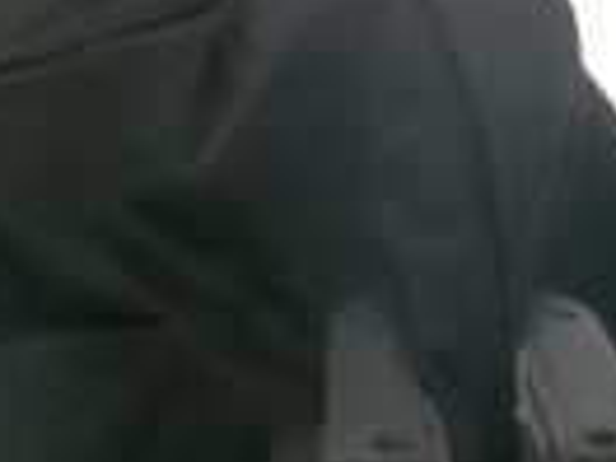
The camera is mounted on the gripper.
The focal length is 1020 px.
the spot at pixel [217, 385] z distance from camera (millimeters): 145
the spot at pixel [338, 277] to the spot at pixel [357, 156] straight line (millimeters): 14
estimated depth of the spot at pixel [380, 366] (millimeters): 91
